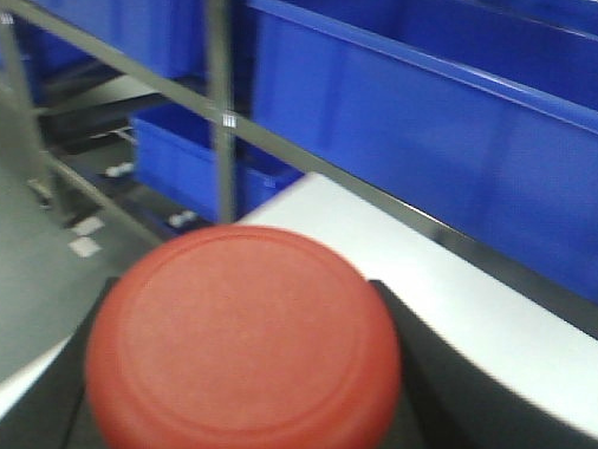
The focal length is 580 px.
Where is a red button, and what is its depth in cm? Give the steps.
Location: (242, 351)
Edge pixels: (89, 347), (397, 347)
Size in the image = 397 - 89 = 308 px
Real size ≈ 4.5 cm
Depth = focal length × real size / size in the image = 580 × 4.5 / 308 = 8.5 cm
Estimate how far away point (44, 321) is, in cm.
136.5
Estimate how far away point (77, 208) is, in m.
1.618
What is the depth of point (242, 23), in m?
0.812
